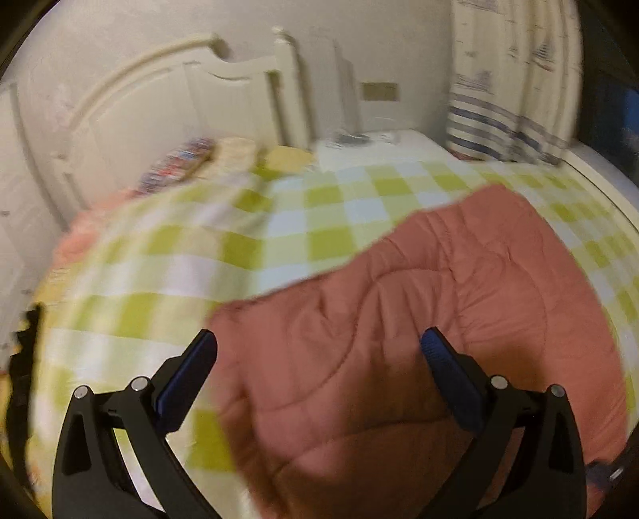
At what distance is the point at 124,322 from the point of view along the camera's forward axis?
19.7 cm

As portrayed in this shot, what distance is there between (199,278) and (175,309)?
0.04 metres

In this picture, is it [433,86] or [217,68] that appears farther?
[433,86]

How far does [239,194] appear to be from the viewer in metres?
0.37

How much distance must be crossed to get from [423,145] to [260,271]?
910 millimetres

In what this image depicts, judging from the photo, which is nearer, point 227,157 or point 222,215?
point 222,215

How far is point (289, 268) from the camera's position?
0.29 m

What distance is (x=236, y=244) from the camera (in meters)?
0.30

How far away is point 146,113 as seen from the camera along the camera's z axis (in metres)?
0.77

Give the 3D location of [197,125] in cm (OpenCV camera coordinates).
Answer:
(-54.2, -61.6, 88.3)

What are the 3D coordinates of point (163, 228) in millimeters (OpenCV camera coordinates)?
(-215, -48, 291)

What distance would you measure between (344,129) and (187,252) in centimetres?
99.0

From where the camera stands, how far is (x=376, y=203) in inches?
13.99

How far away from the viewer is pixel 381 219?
32.7 cm

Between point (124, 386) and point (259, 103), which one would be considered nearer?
point (124, 386)

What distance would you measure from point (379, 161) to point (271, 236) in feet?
2.04

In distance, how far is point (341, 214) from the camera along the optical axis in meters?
0.35
